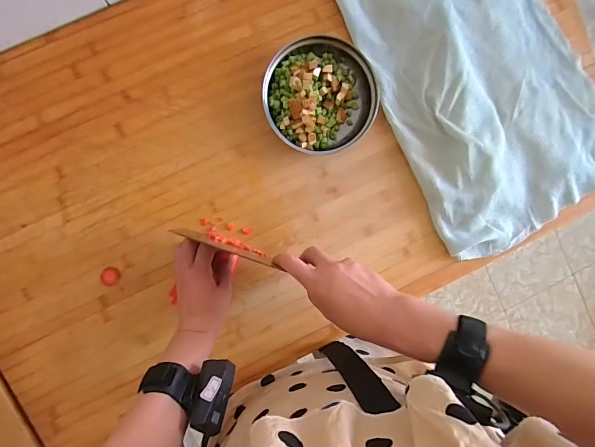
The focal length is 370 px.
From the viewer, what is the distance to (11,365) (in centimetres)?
51.3

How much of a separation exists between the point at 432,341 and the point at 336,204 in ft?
0.857

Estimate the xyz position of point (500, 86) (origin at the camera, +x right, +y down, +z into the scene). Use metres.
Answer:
(0.301, -0.203, 0.554)

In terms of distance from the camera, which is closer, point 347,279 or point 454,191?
point 347,279

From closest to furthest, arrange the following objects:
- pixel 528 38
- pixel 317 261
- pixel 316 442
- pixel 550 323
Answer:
pixel 316 442 → pixel 317 261 → pixel 528 38 → pixel 550 323

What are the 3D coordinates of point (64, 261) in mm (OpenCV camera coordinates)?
(-325, 53, 512)

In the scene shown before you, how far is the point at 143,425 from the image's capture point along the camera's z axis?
0.334m

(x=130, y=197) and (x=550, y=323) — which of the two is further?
(x=550, y=323)

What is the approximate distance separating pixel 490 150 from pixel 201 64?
425 millimetres

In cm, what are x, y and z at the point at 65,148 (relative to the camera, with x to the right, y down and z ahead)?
(-32.1, -10.3, 50.9)

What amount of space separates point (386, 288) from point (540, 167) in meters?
0.364

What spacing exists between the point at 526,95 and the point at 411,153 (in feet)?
0.648

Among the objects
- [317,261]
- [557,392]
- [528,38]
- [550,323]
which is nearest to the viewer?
[557,392]

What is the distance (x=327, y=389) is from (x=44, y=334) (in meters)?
0.413

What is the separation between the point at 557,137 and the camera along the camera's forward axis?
1.872ft

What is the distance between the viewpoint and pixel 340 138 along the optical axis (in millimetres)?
547

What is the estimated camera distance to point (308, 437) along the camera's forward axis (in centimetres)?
26.2

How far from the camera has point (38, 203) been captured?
0.507m

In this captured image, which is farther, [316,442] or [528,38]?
[528,38]

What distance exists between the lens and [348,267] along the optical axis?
0.399 m

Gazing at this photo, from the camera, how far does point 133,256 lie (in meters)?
0.526

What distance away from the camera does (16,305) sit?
0.509 meters

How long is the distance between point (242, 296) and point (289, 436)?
0.296 meters
